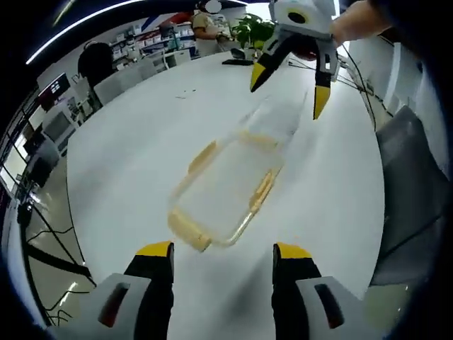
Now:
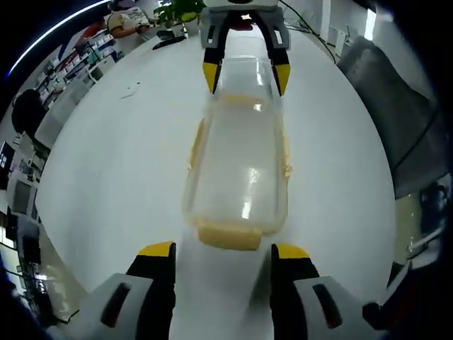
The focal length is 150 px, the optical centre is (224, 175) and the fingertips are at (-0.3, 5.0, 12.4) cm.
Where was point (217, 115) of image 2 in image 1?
[233, 144]
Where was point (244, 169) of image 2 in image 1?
[228, 193]
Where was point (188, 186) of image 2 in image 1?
[180, 185]
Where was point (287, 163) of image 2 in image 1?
[258, 200]
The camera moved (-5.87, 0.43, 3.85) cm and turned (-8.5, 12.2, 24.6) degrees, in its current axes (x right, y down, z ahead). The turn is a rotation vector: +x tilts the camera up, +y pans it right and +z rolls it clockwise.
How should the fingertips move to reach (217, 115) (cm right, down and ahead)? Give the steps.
In image 1: (233, 144)
Lens distortion: small
With the camera's turn undone = (233, 144) rotated by (8.5, -12.2, -24.6) degrees = (182, 126)
Parallax in x = 182 - 217 = -35 px
Pixels from centre = 182 - 224 = -42 px
Depth = (focal length × move right - pixels from centre × move ahead) / parallax = (150 × (-5.87) - (-42) × 3.85) / (-35) = (-880.5 - (-161.7)) / (-35) = -718.8 / (-35) = 20.5 cm
Right of the camera ≈ -0.9 cm
Down from the camera ≈ -8.7 cm
From the fingertips = (right, down, depth) - fingertips = (-0.9, -8.7, 20.5) - (-0.3, 5.0, 12.4) = (-0.6, -13.7, 8.1) cm
Between the fingers? no
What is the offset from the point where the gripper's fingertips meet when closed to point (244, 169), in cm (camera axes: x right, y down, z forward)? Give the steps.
In image 1: (228, 193)
Lens distortion: small
With the camera's turn undone = (228, 193) rotated by (8.5, -12.2, -24.6) degrees = (199, 175)
Parallax in x = 199 - 244 = -45 px
Pixels from centre = 199 - 224 = -25 px
Depth = (focal length × move right - pixels from centre × move ahead) / parallax = (150 × (-5.87) - (-25) × 3.85) / (-45) = (-880.5 - (-96.25)) / (-45) = -784.25 / (-45) = 17.4 cm
Right of the camera = (x - centre x) × depth / focal length = (244 - 224) × 17.4 / 150 = 2.3 cm
Down from the camera = (y - centre y) × depth / focal length = (169 - 175) × 17.4 / 150 = -0.7 cm
From the fingertips = (right, down, depth) - fingertips = (2.3, -0.7, 17.4) - (-0.3, 5.0, 12.4) = (2.6, -5.7, 5.0) cm
Between the fingers? no
